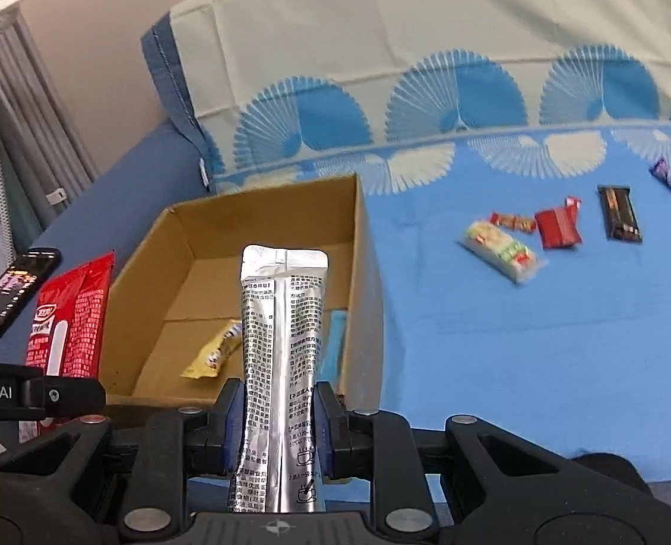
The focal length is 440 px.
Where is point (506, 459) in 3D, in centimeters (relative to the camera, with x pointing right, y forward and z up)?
(3.5, 7.9, -3.7)

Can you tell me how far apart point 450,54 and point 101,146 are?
0.983 metres

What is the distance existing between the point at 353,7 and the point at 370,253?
50.0 centimetres

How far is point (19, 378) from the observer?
0.118 meters

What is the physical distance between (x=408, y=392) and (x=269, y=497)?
13.63 inches

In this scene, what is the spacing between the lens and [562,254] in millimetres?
537

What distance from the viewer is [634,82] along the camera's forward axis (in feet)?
2.166

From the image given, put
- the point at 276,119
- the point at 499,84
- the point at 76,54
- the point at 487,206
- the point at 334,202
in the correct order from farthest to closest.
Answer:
the point at 76,54, the point at 276,119, the point at 499,84, the point at 487,206, the point at 334,202

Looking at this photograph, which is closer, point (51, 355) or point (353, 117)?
point (51, 355)

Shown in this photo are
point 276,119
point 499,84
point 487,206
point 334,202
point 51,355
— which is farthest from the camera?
point 276,119

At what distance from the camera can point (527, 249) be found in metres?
0.526

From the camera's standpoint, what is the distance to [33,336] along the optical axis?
0.678 ft

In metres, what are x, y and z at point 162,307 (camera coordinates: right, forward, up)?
(-0.231, 0.565, -0.047)

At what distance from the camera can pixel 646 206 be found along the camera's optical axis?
22.20 inches

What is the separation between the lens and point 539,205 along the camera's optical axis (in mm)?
628

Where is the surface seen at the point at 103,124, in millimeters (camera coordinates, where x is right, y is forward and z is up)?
(-647, 1090, 429)

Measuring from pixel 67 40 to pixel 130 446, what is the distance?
1.260 m

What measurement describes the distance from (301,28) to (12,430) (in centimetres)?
79.4

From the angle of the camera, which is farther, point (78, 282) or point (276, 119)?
point (276, 119)

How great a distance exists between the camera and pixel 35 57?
3.004 feet

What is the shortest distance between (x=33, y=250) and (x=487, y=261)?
2.021 ft

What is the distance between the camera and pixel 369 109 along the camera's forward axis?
2.609 ft

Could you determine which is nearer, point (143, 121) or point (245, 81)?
point (245, 81)
